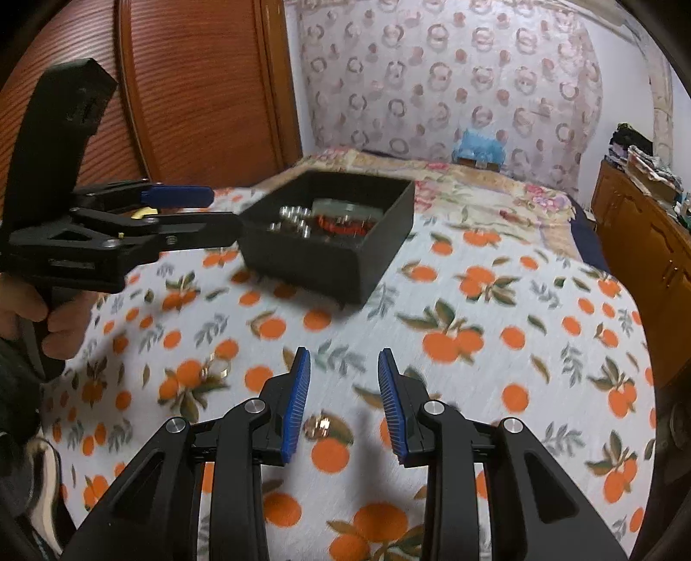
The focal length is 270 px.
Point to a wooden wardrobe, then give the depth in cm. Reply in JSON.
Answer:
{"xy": [194, 95], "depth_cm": 69.4}

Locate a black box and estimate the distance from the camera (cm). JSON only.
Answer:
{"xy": [328, 263], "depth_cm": 18.4}

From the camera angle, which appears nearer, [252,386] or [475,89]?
[252,386]

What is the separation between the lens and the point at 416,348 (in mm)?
172

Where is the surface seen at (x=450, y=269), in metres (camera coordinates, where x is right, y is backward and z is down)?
(0.095, -0.224, -0.020)

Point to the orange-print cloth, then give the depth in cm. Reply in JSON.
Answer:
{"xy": [475, 302], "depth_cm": 19.4}

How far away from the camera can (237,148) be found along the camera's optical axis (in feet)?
3.290

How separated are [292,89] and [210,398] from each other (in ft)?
7.656

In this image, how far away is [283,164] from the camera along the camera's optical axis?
4.350 feet

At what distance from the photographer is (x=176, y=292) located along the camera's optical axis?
24.0cm

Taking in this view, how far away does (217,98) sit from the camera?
79.1 cm

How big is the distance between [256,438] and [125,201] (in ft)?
0.591

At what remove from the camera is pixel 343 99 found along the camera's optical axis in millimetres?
1724

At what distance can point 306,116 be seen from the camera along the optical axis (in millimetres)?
1937

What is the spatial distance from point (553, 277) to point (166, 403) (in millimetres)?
354

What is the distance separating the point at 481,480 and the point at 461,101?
206.7 centimetres

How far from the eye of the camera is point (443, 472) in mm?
52

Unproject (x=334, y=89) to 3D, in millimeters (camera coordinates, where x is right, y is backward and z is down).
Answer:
(-83, -1687, -1621)

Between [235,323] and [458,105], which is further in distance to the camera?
[458,105]

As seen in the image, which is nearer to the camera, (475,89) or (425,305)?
(425,305)
